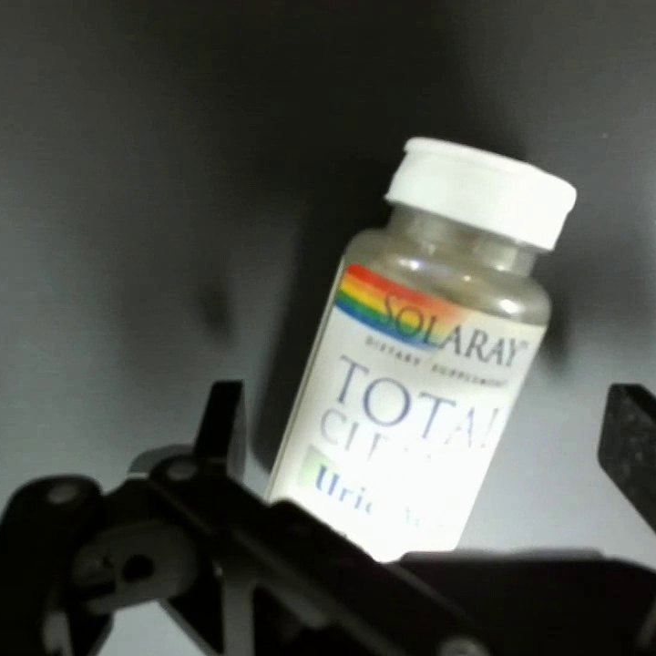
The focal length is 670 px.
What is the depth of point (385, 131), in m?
0.178
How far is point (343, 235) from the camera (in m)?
0.185
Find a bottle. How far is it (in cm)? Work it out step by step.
Location: (439, 306)
Edges: (323, 317), (522, 385)
Size in the image = sqrt((522 - 323)**2 + (385 - 317)**2) = 210 px
Physical size ~ 4.9 cm
Depth = focal length * physical size / size in the image = 670 * 4.9 / 210 = 15.6 cm
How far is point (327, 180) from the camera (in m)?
0.181
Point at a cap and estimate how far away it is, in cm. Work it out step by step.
Location: (464, 183)
Edges: (400, 165), (566, 215)
Size in the image = sqrt((566 - 400)**2 + (215 - 165)**2) = 173 px
Physical size ~ 4.0 cm
Depth = focal length * physical size / size in the image = 670 * 4.0 / 173 = 15.5 cm
